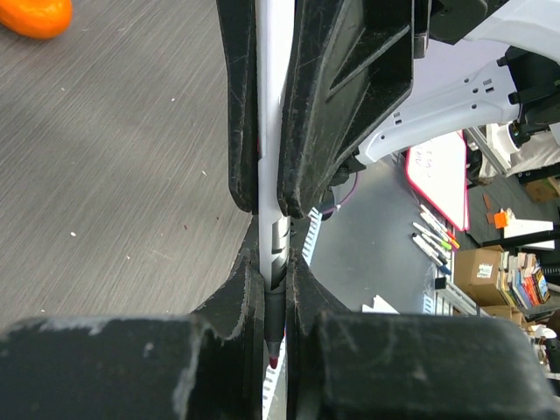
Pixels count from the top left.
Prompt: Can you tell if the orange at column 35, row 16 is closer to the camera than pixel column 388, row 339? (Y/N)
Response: N.

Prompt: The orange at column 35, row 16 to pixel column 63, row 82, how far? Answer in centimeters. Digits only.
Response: 6.8

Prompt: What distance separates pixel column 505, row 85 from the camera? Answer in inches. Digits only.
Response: 14.9

